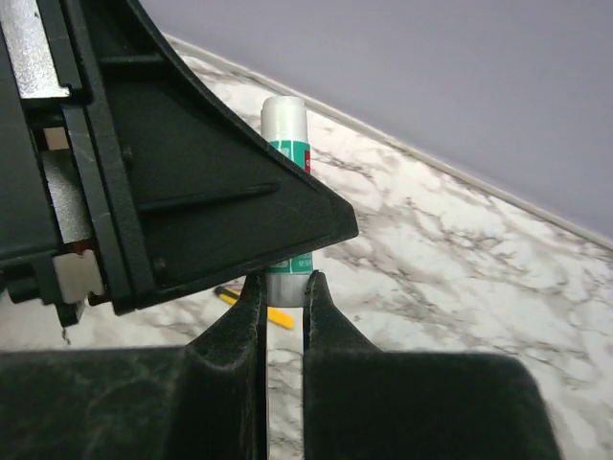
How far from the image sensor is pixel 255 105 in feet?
2.020

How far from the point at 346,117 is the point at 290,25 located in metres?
0.164

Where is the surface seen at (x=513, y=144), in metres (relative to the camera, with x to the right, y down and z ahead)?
(0.298, -0.129, 0.543)

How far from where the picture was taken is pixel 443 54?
0.492 m

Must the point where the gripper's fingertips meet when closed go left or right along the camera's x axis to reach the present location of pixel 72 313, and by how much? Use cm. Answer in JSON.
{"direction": "left", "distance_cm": 4.7}

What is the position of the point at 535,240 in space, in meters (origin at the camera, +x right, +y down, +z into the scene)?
(0.339, 0.011, 0.558)

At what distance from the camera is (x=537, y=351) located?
1.544ft

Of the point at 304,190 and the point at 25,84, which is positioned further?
the point at 304,190

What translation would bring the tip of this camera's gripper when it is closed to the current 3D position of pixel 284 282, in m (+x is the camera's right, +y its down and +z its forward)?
(-0.003, -0.002, -0.017)

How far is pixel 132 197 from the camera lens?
0.087m

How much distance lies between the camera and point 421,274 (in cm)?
50.2

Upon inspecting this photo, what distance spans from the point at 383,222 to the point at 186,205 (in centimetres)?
45.4

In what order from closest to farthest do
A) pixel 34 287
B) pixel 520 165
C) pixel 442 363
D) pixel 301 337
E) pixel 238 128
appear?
pixel 442 363
pixel 34 287
pixel 238 128
pixel 301 337
pixel 520 165

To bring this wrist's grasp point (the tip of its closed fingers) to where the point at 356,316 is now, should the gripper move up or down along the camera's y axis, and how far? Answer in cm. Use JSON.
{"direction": "down", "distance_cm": 8.4}

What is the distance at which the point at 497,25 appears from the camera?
43.8cm

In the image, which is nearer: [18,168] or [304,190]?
[18,168]

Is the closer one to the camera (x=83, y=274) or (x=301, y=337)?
(x=83, y=274)

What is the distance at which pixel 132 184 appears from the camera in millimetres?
99

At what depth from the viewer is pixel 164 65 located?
0.102 meters

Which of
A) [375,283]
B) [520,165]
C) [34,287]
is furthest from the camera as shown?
[520,165]

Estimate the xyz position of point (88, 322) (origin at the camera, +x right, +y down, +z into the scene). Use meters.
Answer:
(-0.247, 0.100, 0.416)

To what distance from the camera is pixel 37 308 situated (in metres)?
0.416

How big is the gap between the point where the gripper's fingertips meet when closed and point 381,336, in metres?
0.335

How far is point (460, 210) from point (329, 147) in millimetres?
222

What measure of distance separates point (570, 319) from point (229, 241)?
1.806ft

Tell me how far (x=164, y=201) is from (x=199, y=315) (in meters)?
0.366

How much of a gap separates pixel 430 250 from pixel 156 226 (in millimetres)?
473
